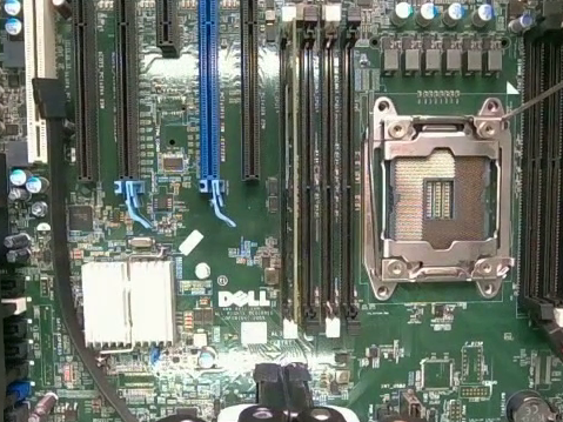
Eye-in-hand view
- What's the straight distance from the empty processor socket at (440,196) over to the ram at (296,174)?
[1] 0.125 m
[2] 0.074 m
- [2]
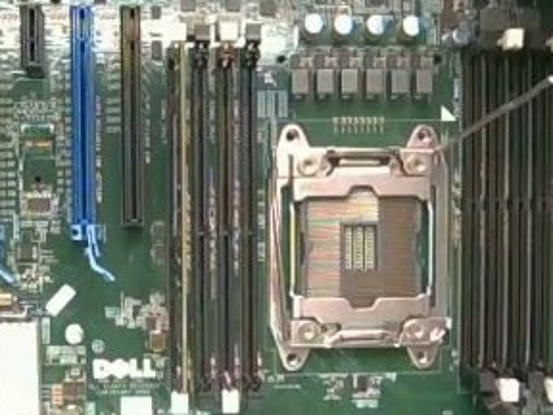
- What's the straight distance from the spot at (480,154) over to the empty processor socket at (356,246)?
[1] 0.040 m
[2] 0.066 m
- [2]
